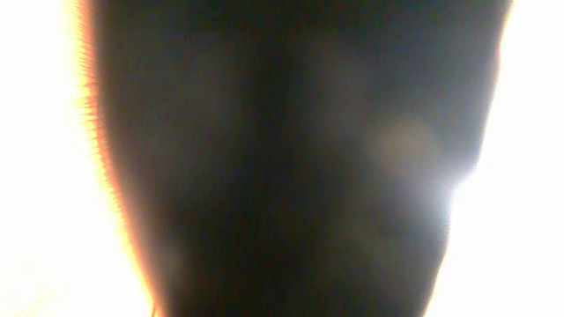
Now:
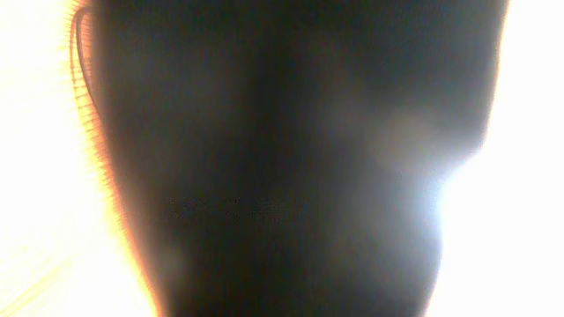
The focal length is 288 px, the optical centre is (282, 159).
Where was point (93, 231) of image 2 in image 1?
[91, 254]
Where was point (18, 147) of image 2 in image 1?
[43, 169]
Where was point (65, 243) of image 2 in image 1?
[65, 264]
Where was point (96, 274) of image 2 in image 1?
[86, 298]
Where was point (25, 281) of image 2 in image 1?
[24, 298]
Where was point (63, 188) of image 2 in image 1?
[72, 210]
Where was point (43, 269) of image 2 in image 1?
[41, 288]
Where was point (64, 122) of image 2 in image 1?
[85, 149]
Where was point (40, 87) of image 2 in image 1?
[71, 117]
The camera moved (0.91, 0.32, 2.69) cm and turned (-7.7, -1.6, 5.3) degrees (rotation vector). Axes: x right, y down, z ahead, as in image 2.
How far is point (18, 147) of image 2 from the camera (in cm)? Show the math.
In image 1: (43, 169)
Lens distortion: small
Without the rotation = (43, 169) rotated by (7.7, 1.6, -5.3) degrees = (57, 152)
Parallax in x = 57 - 18 = 39 px
Pixels from centre = 57 - 282 = -225 px
Depth = (focal length * move right - pixels from centre * move ahead) / parallax = (288 * 0.91 - (-225) * 2.69) / 39 = (262.08 - (-605.25)) / 39 = 867.33 / 39 = 22.2 cm
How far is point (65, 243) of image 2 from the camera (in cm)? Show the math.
In image 1: (65, 264)
Lens distortion: small
Without the rotation = (65, 264) rotated by (7.7, 1.6, -5.3) degrees = (94, 238)
Parallax in x = 94 - 65 = 29 px
Pixels from centre = 94 - 282 = -188 px
Depth = (focal length * move right - pixels from centre * move ahead) / parallax = (288 * 0.91 - (-188) * 2.69) / 29 = (262.08 - (-505.72)) / 29 = 767.8 / 29 = 26.5 cm
